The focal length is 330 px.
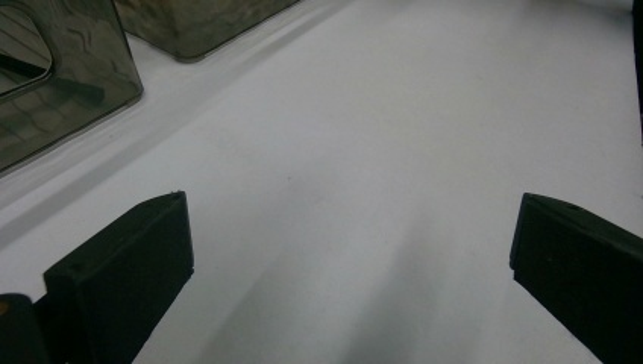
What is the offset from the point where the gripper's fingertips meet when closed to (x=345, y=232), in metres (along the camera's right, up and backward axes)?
(0.000, -0.016, -0.028)

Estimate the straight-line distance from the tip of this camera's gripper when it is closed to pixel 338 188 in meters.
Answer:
0.042

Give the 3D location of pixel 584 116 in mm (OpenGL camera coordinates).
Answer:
(178, 44, -219)

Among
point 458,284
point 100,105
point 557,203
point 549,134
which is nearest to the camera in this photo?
point 557,203

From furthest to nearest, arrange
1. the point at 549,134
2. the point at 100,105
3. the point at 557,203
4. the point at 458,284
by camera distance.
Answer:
the point at 549,134, the point at 100,105, the point at 458,284, the point at 557,203

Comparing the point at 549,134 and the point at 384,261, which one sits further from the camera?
the point at 549,134

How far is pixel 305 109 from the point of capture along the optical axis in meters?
0.186

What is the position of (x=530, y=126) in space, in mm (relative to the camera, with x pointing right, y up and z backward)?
(131, 34, -204)

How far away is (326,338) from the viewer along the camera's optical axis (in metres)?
0.114

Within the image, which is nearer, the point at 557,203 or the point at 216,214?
the point at 557,203

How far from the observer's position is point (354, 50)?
9.12 inches

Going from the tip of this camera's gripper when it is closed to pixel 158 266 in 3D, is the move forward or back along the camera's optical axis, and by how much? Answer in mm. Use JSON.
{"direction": "back", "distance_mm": 40}

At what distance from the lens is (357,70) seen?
8.55 inches

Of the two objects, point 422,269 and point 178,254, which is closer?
point 178,254

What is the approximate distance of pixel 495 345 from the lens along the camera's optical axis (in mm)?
119

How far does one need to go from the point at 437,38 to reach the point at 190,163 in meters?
0.214

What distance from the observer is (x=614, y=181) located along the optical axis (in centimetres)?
18.2

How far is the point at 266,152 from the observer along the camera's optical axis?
163 mm

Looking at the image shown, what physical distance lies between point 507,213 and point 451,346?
0.075m

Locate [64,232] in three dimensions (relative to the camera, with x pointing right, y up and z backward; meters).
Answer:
(-0.098, -0.020, -0.125)

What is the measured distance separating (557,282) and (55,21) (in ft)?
0.597

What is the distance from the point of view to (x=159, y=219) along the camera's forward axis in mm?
74

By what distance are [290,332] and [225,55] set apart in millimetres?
171

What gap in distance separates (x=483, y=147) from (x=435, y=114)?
0.034 m

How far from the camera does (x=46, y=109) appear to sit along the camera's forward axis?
0.450 feet

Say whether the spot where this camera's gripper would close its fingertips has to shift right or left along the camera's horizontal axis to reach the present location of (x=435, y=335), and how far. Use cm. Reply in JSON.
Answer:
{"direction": "right", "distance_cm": 3.1}

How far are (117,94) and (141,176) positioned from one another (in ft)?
0.162
